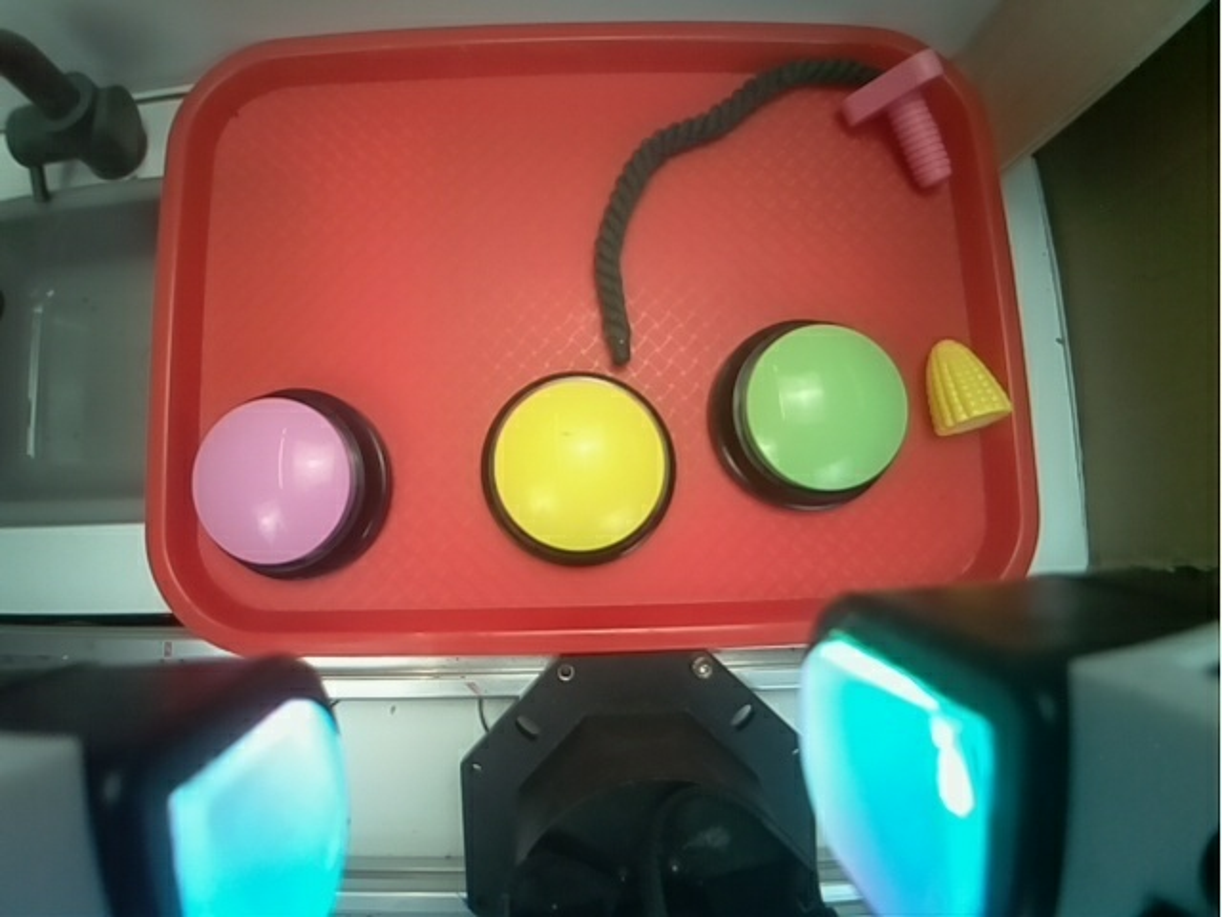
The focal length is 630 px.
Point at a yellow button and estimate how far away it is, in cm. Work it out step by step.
Location: (577, 465)
Edge pixels: (506, 526), (652, 407)
Span in pixels = √((652 − 506)² + (526 − 407)²) = 188 px
Physical span ≈ 7.7 cm
Distance = focal length × physical span / span in pixels = 630 × 7.7 / 188 = 25.8 cm
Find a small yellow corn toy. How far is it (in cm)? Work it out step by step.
Location: (965, 388)
Edge pixels: (926, 393), (993, 376)
Span in pixels = √((993 − 926)² + (393 − 376)²) = 69 px
Physical span ≈ 2.9 cm
Distance = focal length × physical span / span in pixels = 630 × 2.9 / 69 = 26.5 cm
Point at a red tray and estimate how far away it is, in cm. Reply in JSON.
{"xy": [384, 213], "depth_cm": 29.9}
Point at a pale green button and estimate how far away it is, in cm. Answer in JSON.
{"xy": [821, 405], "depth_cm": 25.8}
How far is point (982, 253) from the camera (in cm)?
29.7
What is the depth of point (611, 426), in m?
0.254
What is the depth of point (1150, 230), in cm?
25.7
